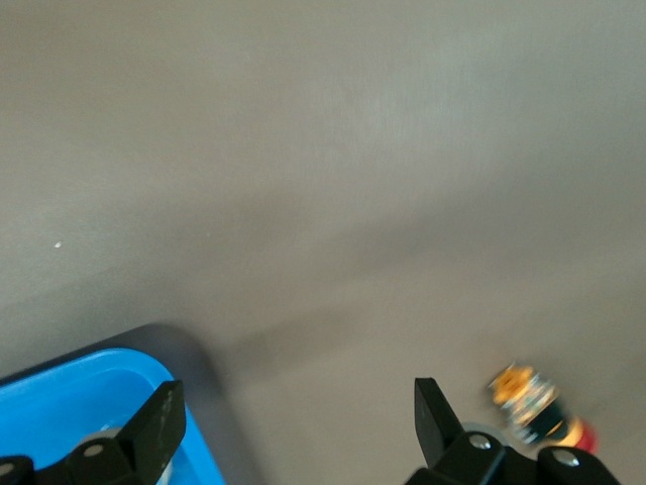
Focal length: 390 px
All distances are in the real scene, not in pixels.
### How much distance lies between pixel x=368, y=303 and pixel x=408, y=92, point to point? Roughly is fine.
Between pixel x=368, y=303 and pixel x=408, y=92, the distance is 150 mm.

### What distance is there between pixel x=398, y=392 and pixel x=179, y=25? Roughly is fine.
Measured point to point, pixel x=398, y=392 and pixel x=179, y=25 are 298 mm apart.

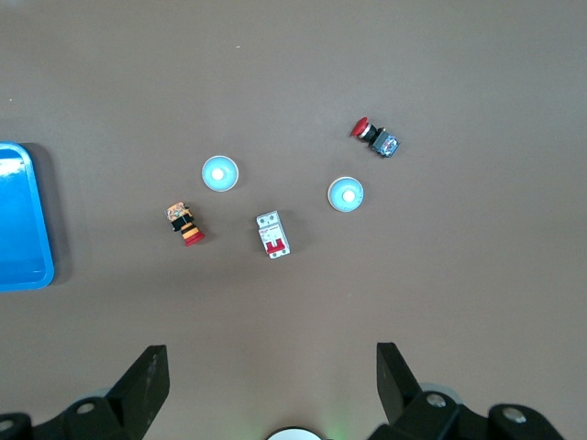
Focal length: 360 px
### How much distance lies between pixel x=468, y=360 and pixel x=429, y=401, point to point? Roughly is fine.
Between pixel x=468, y=360 and pixel x=429, y=401, the distance is 728 mm.

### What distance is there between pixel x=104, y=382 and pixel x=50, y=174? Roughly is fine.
Measured point to point, pixel x=104, y=382 and pixel x=50, y=174 are 422 mm apart.

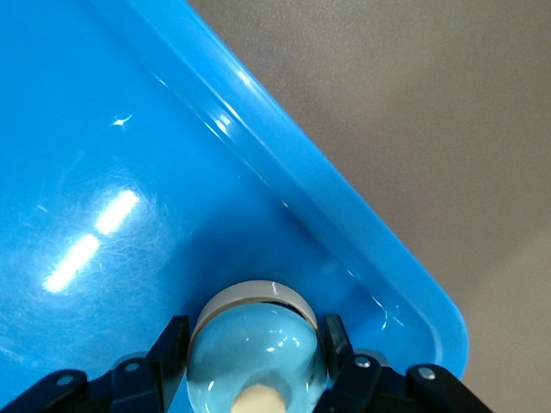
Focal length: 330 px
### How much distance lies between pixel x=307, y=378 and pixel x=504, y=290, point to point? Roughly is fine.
Between pixel x=307, y=378 and pixel x=504, y=290, the distance is 110 mm.

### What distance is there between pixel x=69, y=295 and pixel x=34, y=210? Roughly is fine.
Measured point to point, pixel x=69, y=295 and pixel x=34, y=210 are 42 mm apart.

